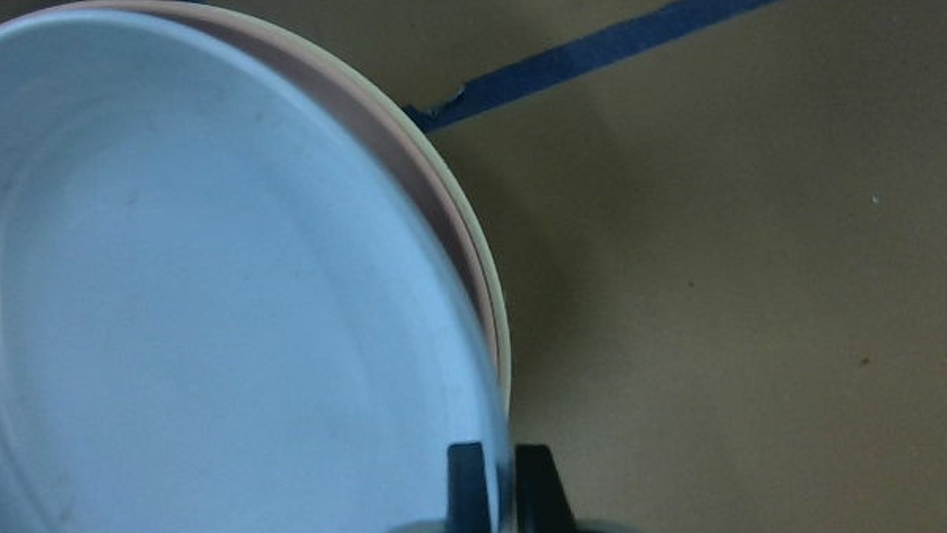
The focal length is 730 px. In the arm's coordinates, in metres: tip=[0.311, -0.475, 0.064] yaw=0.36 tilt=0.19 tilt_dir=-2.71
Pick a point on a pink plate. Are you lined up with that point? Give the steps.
Pink plate: pixel (437, 196)
Going straight down, the gripper lands at: (526, 393)
Gap right in the image ≈ -0.019 m
Gap up in the image ≈ 0.064 m
Image right, in the arm's axes = (cos(yaw), sin(yaw)) = (cos(0.36), sin(0.36)) = (0.936, 0.352)
Image up, in the arm's axes = (-sin(yaw), cos(yaw)) = (-0.352, 0.936)
Move = gap right * image right + gap up * image up = -0.019 * (0.936, 0.352) + 0.064 * (-0.352, 0.936) = (-0.040, 0.053) m
New position = tip + move = (0.311, -0.475) + (-0.040, 0.053) = (0.271, -0.422) m
Distance to move = sqrt((-0.040)^2 + 0.053^2) = 0.066 m
Lined up (within 0.02 m)? 0.066 >= 0.02, so no
